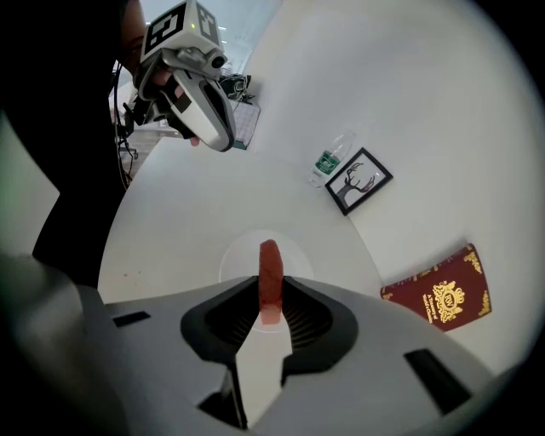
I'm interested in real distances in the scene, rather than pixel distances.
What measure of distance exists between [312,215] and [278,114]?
3.088ft

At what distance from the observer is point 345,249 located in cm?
31.4

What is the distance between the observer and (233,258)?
0.177m

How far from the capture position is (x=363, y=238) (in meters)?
0.381

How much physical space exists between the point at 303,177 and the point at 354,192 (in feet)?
0.624

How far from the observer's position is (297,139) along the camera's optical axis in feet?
2.232

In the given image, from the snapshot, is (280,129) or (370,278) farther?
(280,129)

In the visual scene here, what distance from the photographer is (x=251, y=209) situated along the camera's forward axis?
0.262 m

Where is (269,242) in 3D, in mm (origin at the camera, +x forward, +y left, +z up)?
(116, 3, -26)

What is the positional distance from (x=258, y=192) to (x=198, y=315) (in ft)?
0.906

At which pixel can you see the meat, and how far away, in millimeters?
(269, 280), 96 millimeters

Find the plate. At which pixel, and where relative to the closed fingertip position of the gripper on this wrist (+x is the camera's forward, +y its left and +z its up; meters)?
[235, 260], offset (0.071, 0.047, -0.014)

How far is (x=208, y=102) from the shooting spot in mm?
97

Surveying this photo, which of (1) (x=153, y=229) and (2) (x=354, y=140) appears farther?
(2) (x=354, y=140)

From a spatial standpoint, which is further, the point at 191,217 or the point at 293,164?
the point at 293,164

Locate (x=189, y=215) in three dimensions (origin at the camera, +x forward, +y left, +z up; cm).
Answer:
(19.7, 14.1, -0.2)

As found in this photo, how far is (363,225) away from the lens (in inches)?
15.18

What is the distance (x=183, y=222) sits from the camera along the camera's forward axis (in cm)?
18.5

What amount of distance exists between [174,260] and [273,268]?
5.74 inches
